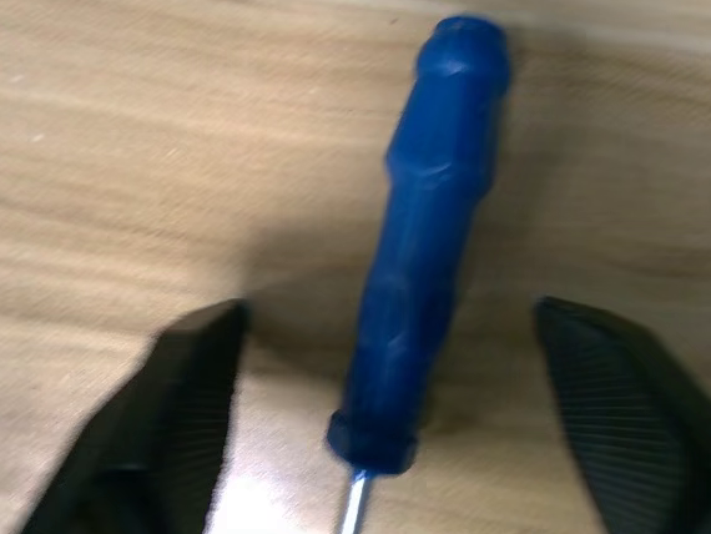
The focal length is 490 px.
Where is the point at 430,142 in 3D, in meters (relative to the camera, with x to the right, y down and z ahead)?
(0.013, -0.022, 0.089)

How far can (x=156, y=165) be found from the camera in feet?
0.342

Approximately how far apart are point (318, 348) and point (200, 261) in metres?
0.031

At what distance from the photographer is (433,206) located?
3.48 inches

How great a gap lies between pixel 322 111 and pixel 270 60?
0.052 feet

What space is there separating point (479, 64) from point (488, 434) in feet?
0.238

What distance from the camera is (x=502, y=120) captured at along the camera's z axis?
10.3 centimetres

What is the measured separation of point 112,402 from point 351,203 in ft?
0.191

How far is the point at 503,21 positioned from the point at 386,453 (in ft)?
0.295

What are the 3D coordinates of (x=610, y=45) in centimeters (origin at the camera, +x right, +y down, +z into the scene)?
(5.4, -4.7, 10.5)

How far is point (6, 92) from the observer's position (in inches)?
4.10

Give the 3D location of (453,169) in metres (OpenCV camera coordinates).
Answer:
(0.017, -0.017, 0.088)

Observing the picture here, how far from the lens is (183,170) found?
0.104m

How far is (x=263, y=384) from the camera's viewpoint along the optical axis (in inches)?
4.02

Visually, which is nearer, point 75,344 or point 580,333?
point 580,333

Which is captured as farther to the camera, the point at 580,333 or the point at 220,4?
the point at 220,4

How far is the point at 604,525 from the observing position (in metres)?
0.077

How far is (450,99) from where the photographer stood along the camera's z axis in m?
0.089

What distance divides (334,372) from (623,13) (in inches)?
3.84

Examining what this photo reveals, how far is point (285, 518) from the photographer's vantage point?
10.0cm
